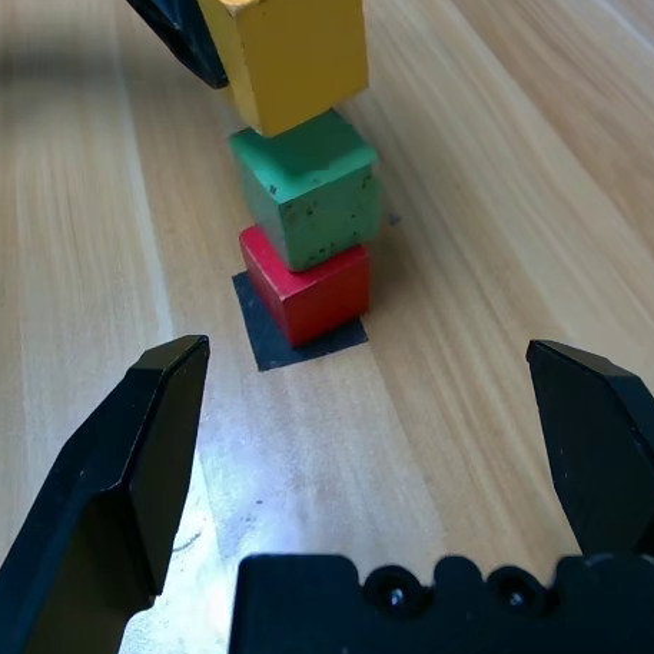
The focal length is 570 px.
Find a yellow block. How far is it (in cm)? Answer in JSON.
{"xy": [286, 46], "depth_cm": 15.7}
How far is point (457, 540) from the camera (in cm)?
19.8
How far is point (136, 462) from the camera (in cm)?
8.4
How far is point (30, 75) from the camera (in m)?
0.372
